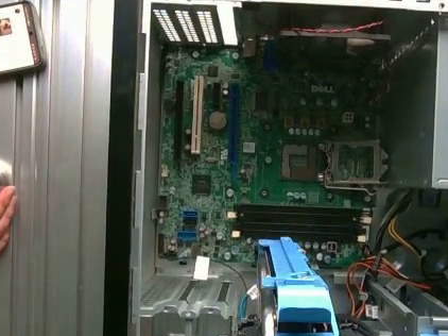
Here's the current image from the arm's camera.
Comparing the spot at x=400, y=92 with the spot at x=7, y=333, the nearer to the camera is the spot at x=400, y=92.
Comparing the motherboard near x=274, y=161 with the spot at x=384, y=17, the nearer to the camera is the spot at x=384, y=17.
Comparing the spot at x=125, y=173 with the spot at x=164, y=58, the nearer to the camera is the spot at x=125, y=173.
